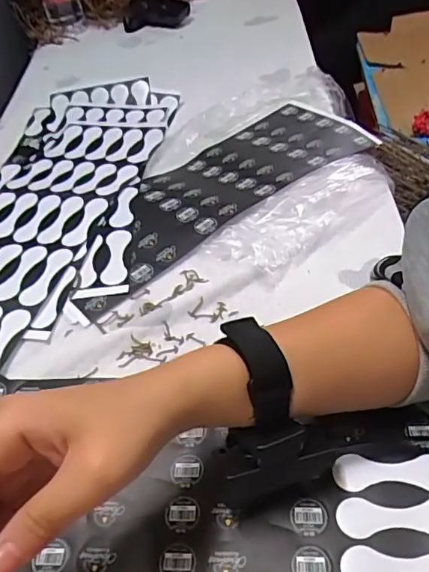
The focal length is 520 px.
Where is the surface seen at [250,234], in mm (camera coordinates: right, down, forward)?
(34, -48, 500)

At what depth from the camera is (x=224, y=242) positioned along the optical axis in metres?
0.494

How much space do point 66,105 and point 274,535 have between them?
62.8cm

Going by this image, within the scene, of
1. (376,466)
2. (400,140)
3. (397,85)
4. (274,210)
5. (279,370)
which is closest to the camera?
(279,370)

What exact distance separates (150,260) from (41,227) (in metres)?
0.136

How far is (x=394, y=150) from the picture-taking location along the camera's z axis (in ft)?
2.598

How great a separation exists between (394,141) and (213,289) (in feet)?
1.666

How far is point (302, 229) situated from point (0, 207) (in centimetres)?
33.1

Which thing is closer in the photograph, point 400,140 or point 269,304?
point 269,304

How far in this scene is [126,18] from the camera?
967 mm

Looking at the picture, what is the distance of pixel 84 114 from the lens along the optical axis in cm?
71.9

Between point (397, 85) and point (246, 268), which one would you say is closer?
point (246, 268)

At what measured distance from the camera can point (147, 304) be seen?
0.461 m

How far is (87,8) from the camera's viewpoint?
973 mm

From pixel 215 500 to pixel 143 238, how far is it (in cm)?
26.9

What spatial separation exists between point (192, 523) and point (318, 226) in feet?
0.943

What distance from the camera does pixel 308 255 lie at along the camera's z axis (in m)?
0.475

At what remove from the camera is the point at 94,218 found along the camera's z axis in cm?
54.0

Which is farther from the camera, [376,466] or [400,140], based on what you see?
[400,140]

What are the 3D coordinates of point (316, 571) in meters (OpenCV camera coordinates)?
(0.060, 0.168, 0.297)

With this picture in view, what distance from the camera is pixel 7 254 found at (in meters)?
0.520

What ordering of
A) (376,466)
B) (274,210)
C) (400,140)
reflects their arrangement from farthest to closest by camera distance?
(400,140)
(274,210)
(376,466)

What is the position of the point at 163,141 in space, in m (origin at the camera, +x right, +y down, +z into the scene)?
(-0.062, -0.177, 0.651)
